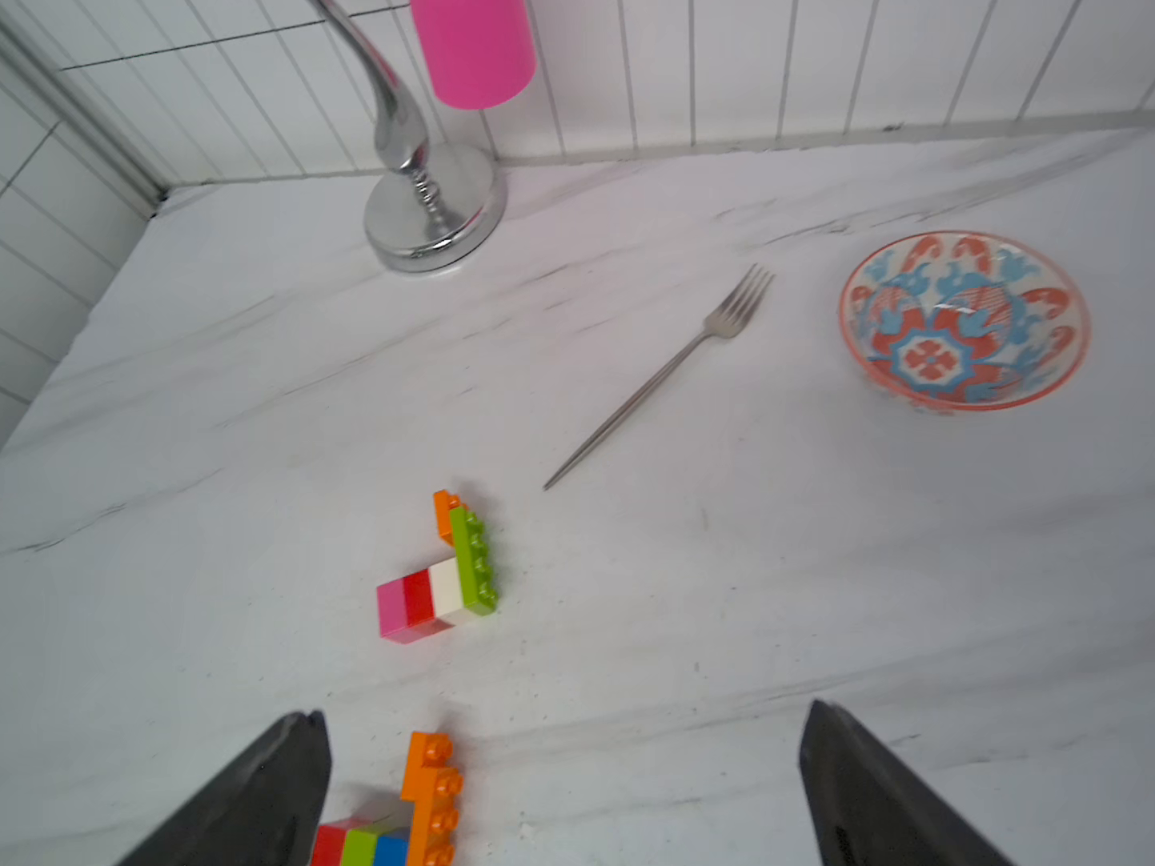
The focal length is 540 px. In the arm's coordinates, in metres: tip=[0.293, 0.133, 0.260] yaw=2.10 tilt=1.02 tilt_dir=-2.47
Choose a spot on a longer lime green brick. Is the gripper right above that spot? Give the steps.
Longer lime green brick: pixel (477, 583)
Going straight down, the gripper lands at: (661, 769)
Error right in the picture ≈ -0.105 m
Error up in the picture ≈ 0.094 m
Picture right, in the arm's axes = (cos(yaw), sin(yaw)) = (cos(2.10), sin(2.10)) = (-0.505, 0.863)
Picture up, in the arm's axes = (-sin(yaw), cos(yaw)) = (-0.863, -0.505)
Move = error right × picture right + error up × picture up = -0.105 × (-0.505, 0.863) + 0.094 × (-0.863, -0.505) = (-0.028, -0.138) m
New position = tip + move = (0.293, 0.133) + (-0.028, -0.138) = (0.265, -0.005) m
Distance to move = √((-0.028)² + (-0.138)²) = 0.141 m
Lined up (within 0.02 m)? 0.141 ≥ 0.02, so no
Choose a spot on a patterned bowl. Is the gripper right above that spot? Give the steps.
Patterned bowl: pixel (962, 313)
Going straight down, the gripper lands at: (661, 769)
Error right in the picture ≈ 0.216 m
Error up in the picture ≈ 0.237 m
Picture right, in the arm's axes = (cos(yaw), sin(yaw)) = (cos(2.10), sin(2.10)) = (-0.505, 0.863)
Picture up, in the arm's axes = (-sin(yaw), cos(yaw)) = (-0.863, -0.505)
Move = error right × picture right + error up × picture up = 0.216 × (-0.505, 0.863) + 0.237 × (-0.863, -0.505) = (-0.314, 0.067) m
New position = tip + move = (0.293, 0.133) + (-0.314, 0.067) = (-0.021, 0.200) m
Distance to move = √((-0.314)² + 0.067²) = 0.321 m
Lined up (within 0.02 m)? 0.321 ≥ 0.02, so no
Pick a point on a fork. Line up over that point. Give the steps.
Fork: pixel (727, 320)
Going straight down, the gripper lands at: (661, 769)
Error right in the picture ≈ 0.076 m
Error up in the picture ≈ 0.277 m
Picture right, in the arm's axes = (cos(yaw), sin(yaw)) = (cos(2.10), sin(2.10)) = (-0.505, 0.863)
Picture up, in the arm's axes = (-sin(yaw), cos(yaw)) = (-0.863, -0.505)
Move = error right × picture right + error up × picture up = 0.076 × (-0.505, 0.863) + 0.277 × (-0.863, -0.505) = (-0.277, -0.074) m
New position = tip + move = (0.293, 0.133) + (-0.277, -0.074) = (0.016, 0.059) m
Distance to move = √((-0.277)² + (-0.074)²) = 0.287 m
Lined up already (within 0.02 m)? 0.287 ≥ 0.02, so no
